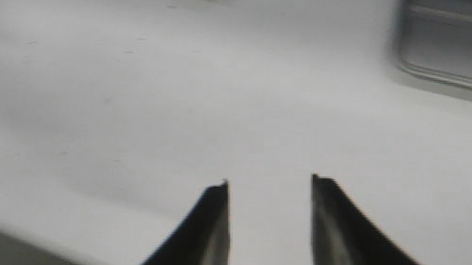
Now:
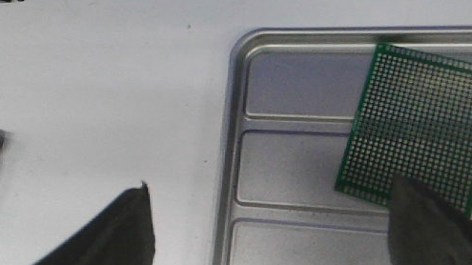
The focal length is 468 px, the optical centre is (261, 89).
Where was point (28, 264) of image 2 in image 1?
[255, 25]
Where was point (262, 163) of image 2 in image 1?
out of view
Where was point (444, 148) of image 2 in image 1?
out of view
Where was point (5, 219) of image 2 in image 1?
out of view
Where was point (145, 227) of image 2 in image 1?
on the gripper
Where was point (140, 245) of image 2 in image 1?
on the gripper
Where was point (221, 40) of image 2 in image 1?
out of view
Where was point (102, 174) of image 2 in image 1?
out of view
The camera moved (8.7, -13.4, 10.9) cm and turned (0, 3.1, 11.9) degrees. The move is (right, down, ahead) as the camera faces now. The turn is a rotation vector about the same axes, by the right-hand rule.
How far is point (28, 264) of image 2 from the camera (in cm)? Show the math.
In image 1: (255, 25)
Lens distortion: small
With the camera's turn undone = (255, 25) rotated by (0, -3.1, -11.9) degrees = (217, 30)
Parallax in y = 30 - 264 = -234 px
Pixels from centre = 30 - 89 = -59 px
Depth = (focal length * move down - pixels from centre * move ahead) / parallax = (468 * (-13.4) - (-59) * 10.9) / (-234) = (-6271.2 - (-643.1)) / (-234) = -5628.1 / (-234) = 24.1 cm
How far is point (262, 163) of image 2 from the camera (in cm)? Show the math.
In image 1: out of view, so can't triangulate
Depth: about 23.9 cm
